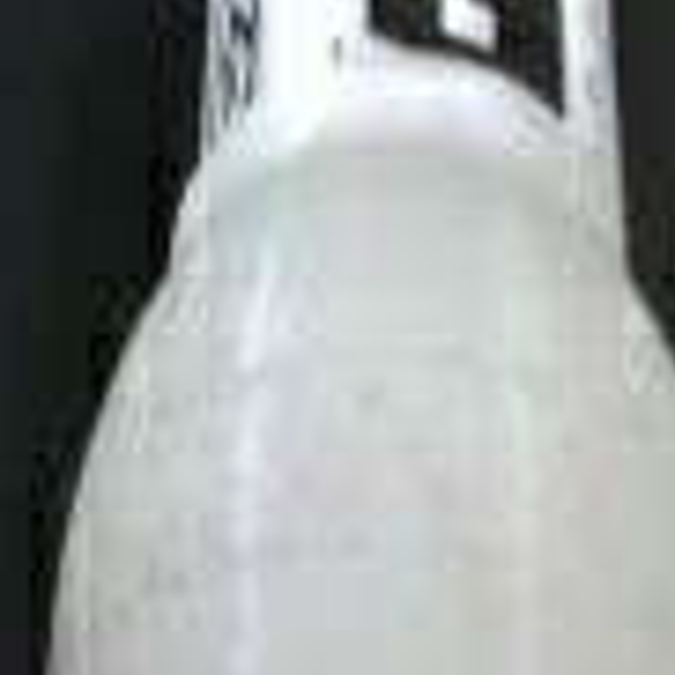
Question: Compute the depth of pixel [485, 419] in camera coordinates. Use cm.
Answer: 8.5 cm

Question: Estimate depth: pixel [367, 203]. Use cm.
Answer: 9.3 cm

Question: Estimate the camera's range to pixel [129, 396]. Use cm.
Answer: 9.5 cm

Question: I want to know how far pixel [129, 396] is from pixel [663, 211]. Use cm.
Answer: 8.5 cm

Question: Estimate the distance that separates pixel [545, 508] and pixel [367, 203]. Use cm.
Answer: 2.0 cm

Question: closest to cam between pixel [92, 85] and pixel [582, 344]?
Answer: pixel [582, 344]

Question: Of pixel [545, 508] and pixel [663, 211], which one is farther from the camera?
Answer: pixel [663, 211]

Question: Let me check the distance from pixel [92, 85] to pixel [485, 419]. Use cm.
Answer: 8.0 cm

